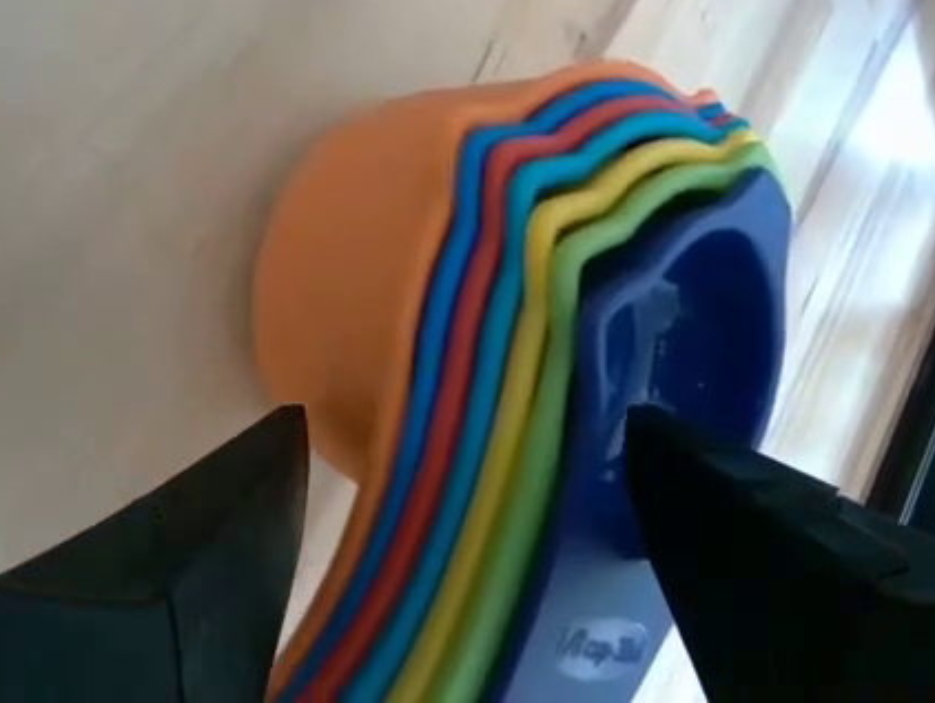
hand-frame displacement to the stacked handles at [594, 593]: right by 0.015 meters, then down by 0.015 meters, then back by 0.018 meters
